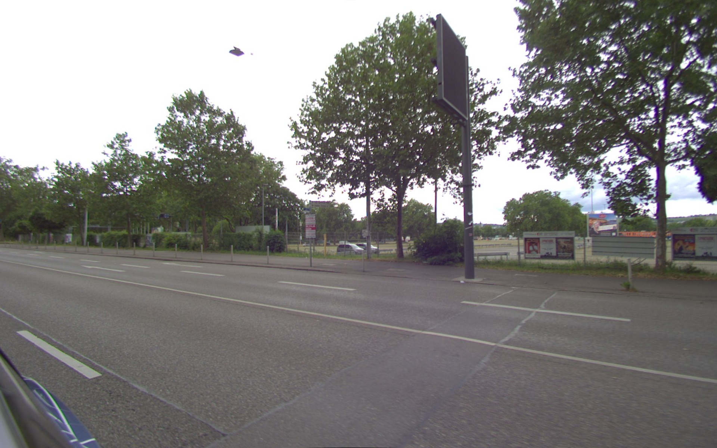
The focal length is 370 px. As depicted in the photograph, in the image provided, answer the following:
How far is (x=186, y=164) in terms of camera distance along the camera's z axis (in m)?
27.8

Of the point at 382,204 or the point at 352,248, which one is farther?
the point at 352,248

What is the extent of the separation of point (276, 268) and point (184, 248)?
61.0 feet

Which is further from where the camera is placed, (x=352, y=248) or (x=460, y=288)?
(x=352, y=248)

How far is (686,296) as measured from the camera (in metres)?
9.29

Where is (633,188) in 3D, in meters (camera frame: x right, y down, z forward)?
(10.32, -1.22, 13.70)

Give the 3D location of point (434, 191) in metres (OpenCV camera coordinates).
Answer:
(4.58, -1.68, 20.92)

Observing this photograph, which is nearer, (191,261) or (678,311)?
(678,311)

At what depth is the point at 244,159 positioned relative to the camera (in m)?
29.2

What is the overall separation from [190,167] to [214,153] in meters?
2.53

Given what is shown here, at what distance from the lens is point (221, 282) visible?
11.7 metres

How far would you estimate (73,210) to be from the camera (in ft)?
139

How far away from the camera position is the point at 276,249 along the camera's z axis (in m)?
25.2

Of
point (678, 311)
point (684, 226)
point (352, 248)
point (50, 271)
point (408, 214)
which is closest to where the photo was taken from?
point (678, 311)

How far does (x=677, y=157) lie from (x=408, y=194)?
37.9ft

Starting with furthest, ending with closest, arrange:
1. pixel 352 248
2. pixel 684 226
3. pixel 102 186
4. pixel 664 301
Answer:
pixel 102 186, pixel 352 248, pixel 684 226, pixel 664 301

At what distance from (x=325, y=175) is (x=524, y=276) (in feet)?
34.0

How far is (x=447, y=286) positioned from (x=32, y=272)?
1644 cm

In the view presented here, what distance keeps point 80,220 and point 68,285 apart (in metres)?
40.8

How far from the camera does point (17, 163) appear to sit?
75130 mm

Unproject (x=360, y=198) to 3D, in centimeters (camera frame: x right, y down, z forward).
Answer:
(39, -126, 1994)

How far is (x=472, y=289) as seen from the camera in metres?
10.5

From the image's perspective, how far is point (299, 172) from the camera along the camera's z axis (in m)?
17.7
